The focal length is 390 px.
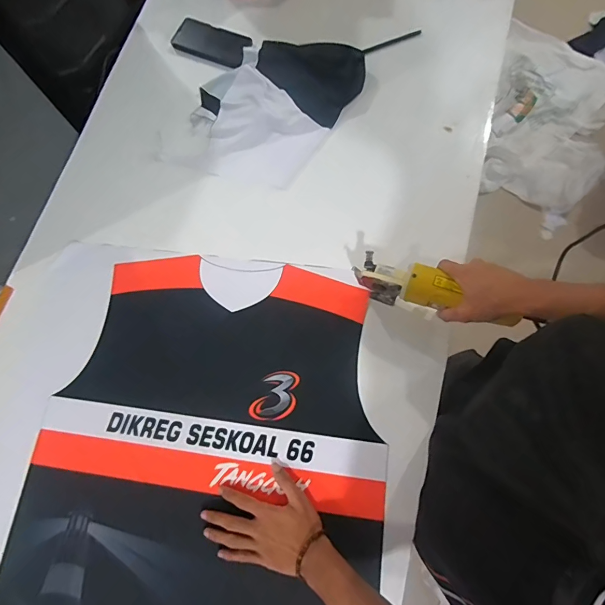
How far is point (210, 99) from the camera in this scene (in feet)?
2.614

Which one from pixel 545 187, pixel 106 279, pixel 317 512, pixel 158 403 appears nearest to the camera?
pixel 317 512

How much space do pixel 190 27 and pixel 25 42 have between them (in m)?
0.320

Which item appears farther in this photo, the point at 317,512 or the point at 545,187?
the point at 545,187

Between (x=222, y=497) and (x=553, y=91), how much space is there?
1.955 meters

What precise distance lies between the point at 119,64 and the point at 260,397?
743 mm

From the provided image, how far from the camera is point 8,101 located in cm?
63.9

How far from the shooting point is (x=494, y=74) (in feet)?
2.580

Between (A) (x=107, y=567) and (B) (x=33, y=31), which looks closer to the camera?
(A) (x=107, y=567)

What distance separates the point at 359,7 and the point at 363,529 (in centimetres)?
102.2

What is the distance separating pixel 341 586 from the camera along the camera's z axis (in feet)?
1.556

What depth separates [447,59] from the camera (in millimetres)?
795

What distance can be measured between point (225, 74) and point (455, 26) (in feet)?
1.611

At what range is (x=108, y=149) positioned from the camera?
0.757 m

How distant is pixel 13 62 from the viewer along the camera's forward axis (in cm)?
62.9

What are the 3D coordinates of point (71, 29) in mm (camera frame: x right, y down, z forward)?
(-464, -547, 783)

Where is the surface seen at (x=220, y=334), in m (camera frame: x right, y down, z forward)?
(-0.141, 0.056, 0.670)

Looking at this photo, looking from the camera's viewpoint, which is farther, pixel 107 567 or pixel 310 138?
pixel 310 138

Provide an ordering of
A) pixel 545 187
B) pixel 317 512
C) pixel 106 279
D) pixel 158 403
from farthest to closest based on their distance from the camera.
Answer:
1. pixel 545 187
2. pixel 106 279
3. pixel 158 403
4. pixel 317 512

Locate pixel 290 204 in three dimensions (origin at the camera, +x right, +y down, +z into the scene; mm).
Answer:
(-22, -183, 729)

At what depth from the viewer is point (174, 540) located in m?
0.602

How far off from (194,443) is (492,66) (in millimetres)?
913

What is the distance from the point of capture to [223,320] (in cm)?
67.6
